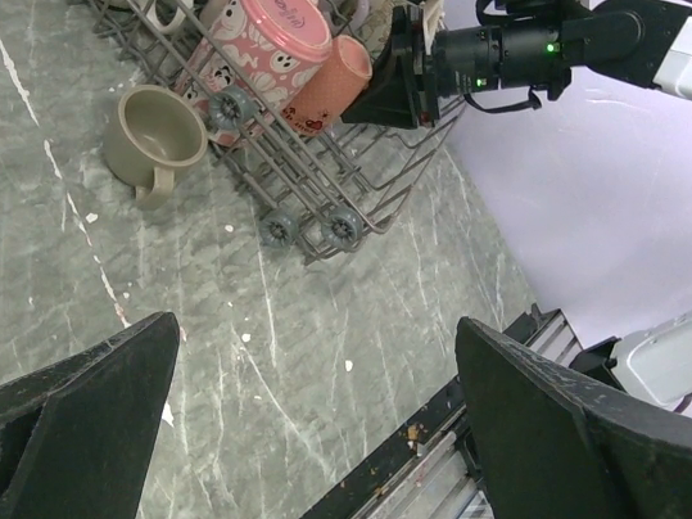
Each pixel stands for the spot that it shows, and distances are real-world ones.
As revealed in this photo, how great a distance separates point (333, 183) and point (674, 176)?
525 mm

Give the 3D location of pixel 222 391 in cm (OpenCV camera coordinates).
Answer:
(-8.9, 9.4, 35.6)

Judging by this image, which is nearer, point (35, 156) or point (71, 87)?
point (35, 156)

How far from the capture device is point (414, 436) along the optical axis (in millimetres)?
489

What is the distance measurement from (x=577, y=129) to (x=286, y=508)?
0.64 metres

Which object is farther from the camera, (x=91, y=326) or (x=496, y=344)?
(x=91, y=326)

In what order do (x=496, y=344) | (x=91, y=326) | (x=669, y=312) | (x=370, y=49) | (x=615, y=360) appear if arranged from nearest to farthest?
(x=496, y=344) → (x=91, y=326) → (x=615, y=360) → (x=370, y=49) → (x=669, y=312)

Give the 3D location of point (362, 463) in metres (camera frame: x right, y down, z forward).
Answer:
(0.014, 0.173, 0.426)

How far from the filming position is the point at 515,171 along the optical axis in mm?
795

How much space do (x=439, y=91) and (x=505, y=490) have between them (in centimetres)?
40.8

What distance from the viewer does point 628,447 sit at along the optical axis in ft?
0.23

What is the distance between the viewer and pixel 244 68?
0.37m

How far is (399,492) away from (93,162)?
36.5 centimetres

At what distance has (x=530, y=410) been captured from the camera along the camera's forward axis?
10.0 centimetres

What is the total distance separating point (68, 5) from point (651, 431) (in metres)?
0.48

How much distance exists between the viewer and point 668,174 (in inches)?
26.75

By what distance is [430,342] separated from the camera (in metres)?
0.55

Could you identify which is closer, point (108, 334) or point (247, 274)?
point (108, 334)

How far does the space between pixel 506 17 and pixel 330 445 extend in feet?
1.28

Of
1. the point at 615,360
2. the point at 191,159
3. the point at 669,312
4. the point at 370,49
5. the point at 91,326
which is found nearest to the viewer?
the point at 91,326

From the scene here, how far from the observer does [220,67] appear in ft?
1.23

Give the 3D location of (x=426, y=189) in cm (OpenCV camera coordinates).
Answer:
(10.7, -9.3, 67.7)

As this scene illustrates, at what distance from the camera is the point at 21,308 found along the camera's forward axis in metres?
0.29
